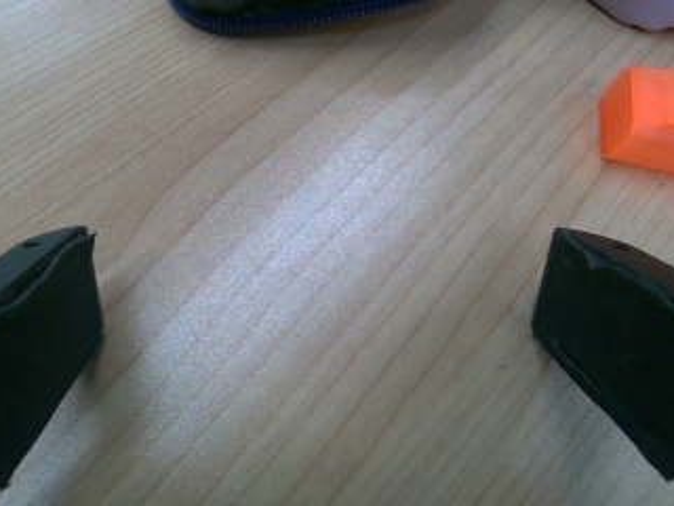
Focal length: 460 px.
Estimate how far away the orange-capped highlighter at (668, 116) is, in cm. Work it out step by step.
Actual size: about 2.4 cm
Edge pixels: (666, 172), (671, 71)
Size in the image = sqrt((671 - 666)^2 + (172 - 71)^2) = 101 px
Distance = focal length * actual size / size in the image = 460 * 2.4 / 101 = 10.9 cm
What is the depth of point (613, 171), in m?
0.113
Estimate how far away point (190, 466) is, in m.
0.087
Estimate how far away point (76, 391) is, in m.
0.092
